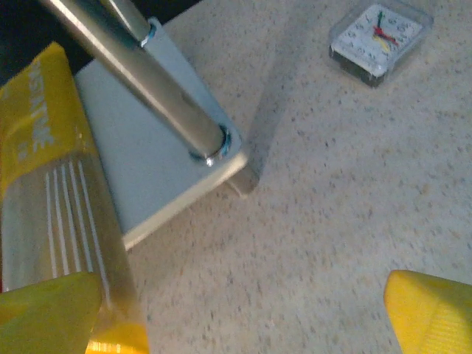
In a horizontally flipped copy of this image, which side of the small clock @ [377, 35] would the yellow pack @ [43, 121] be on, right or left?
right

Would an arrow drawn from the gripper pointing away from the small clock @ [377, 35] aim to the right or left?
left

After rotating the image 180 degrees, would the yellow pack @ [43, 121] be shown higher than the small clock @ [377, 35]?
yes

